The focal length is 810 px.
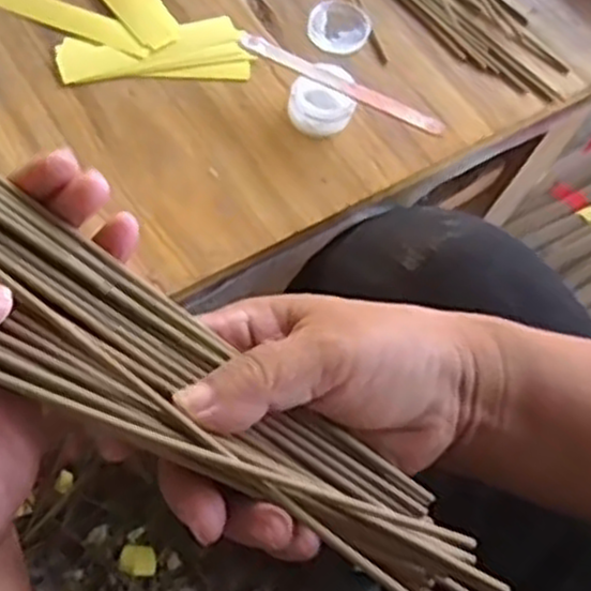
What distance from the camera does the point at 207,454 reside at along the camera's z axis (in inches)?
10.04

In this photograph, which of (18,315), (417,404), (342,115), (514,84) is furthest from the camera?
(514,84)

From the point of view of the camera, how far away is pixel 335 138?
18.53 inches

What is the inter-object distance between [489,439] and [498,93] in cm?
26.0

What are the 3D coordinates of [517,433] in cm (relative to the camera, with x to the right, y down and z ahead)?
(7.7, 4.7, 31.4)

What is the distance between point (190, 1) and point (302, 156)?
0.130 metres

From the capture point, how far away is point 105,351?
26.1cm

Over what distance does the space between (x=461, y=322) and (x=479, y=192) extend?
0.410 m

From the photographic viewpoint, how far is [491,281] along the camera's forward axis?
1.345ft

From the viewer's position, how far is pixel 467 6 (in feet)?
1.718

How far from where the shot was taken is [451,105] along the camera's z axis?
494 mm

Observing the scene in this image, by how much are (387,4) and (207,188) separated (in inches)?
7.20

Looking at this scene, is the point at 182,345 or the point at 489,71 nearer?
the point at 182,345

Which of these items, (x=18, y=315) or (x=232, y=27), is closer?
(x=18, y=315)

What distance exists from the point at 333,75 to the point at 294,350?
0.751 feet

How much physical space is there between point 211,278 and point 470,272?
0.126 m

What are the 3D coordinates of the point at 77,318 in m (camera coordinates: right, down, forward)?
(-0.072, 0.008, 0.261)

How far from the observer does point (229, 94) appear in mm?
469

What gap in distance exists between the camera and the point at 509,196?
3.060 ft

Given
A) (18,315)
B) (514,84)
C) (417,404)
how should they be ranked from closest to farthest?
1. (18,315)
2. (417,404)
3. (514,84)

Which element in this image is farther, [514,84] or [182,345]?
[514,84]

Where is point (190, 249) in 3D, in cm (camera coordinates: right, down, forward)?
(-5.5, -2.4, 42.1)

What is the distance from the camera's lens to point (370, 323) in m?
0.286
